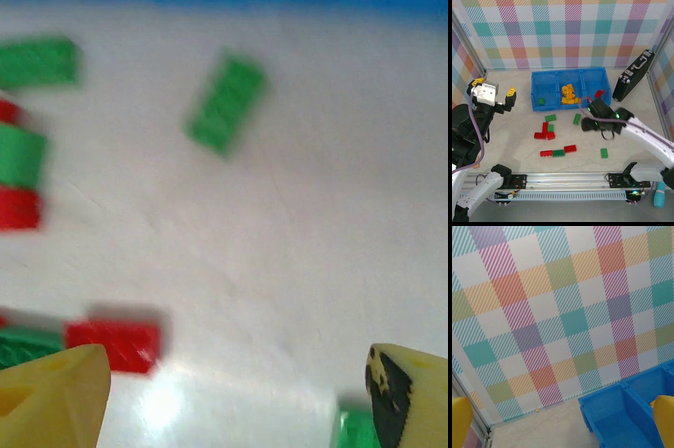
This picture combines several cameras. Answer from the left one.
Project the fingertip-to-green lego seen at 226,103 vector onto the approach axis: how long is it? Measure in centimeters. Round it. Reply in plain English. About 19cm along the axis.
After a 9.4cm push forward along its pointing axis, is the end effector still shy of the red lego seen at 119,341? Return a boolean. true
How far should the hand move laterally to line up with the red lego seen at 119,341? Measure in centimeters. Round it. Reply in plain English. For the red lego seen at 119,341: 8cm left.
